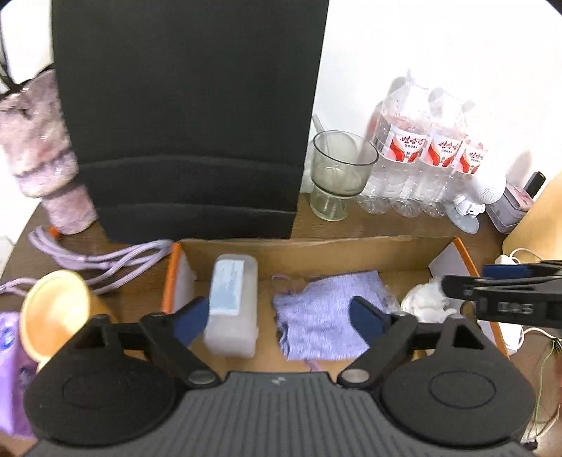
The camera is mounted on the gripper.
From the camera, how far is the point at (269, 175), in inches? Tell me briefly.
Seen from the camera, the point at (269, 175) lies at a depth of 10.0 inches.
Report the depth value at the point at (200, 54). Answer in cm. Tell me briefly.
Seen from the camera, the point at (200, 54) lies at a depth of 16.3 centimeters.
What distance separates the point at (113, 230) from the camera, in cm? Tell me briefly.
From the lens, the point at (113, 230) is about 30.1 centimeters away.
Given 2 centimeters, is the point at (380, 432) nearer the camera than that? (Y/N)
N
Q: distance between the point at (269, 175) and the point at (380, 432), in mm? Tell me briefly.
The distance separating the point at (269, 175) and the point at (380, 432) is roughly 239 millimeters.
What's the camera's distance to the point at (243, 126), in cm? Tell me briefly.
The camera is separated from the point at (243, 126) by 21.4 centimeters.
